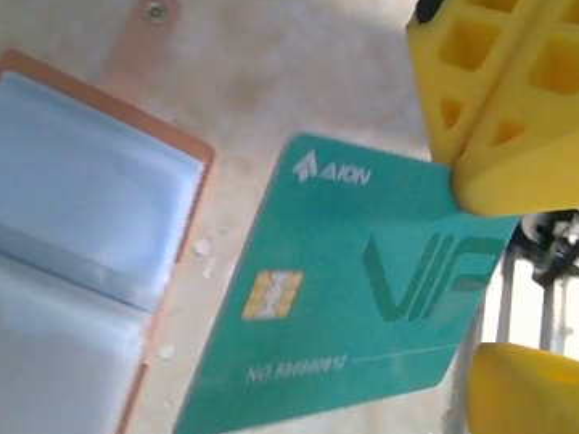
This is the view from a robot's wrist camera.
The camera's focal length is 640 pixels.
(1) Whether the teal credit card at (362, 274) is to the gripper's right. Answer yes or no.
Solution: Yes.
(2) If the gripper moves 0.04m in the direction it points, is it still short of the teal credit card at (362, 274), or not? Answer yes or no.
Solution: No.
